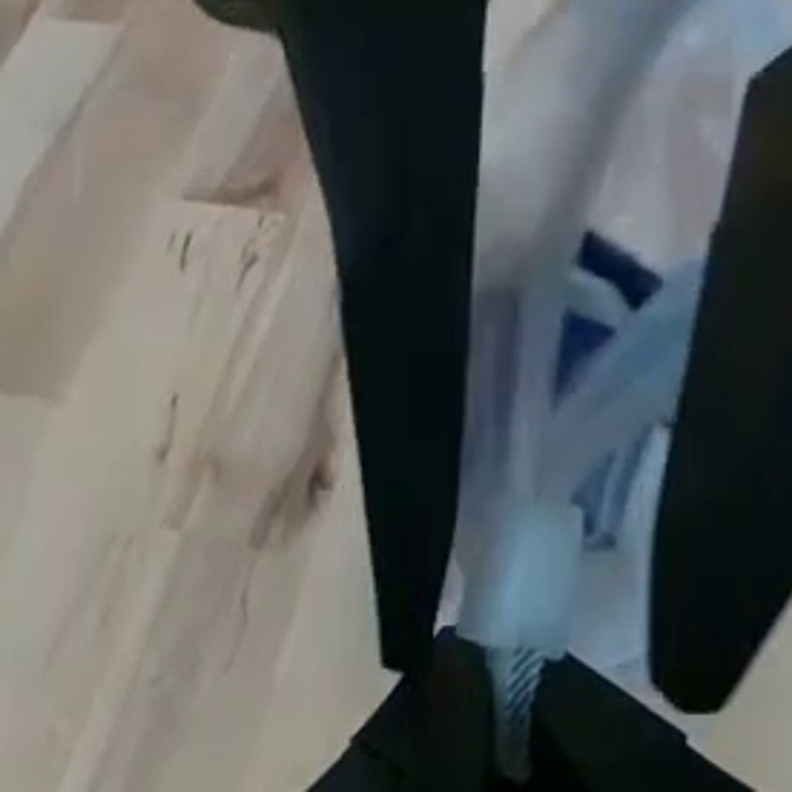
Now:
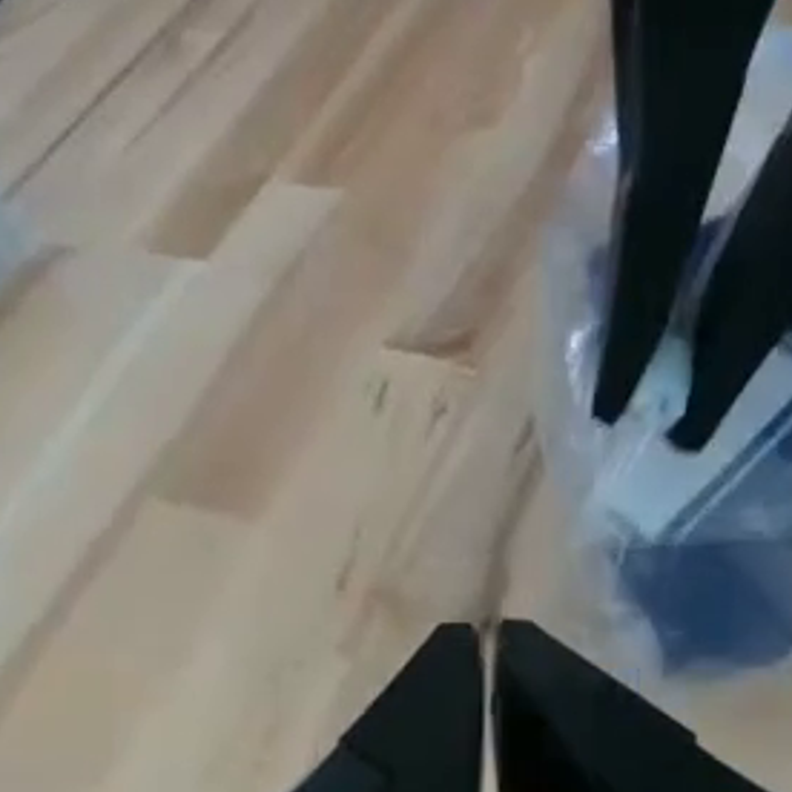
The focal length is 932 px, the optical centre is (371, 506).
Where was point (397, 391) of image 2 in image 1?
[202, 245]
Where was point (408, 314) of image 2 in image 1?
[208, 160]
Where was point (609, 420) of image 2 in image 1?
moved
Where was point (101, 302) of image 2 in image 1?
out of view
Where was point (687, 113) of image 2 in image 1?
moved
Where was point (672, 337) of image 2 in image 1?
moved
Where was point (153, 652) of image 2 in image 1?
out of view
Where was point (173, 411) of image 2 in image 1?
out of view
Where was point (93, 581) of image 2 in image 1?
out of view
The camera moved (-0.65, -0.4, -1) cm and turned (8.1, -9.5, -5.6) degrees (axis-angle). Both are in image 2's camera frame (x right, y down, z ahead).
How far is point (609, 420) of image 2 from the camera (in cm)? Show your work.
Same point in image 1: it moved, so can't triangulate
Estimated depth ≈ 15.2 cm
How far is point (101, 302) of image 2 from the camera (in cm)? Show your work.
Same point in image 1: out of view, so can't triangulate
Estimated depth ≈ 38.6 cm
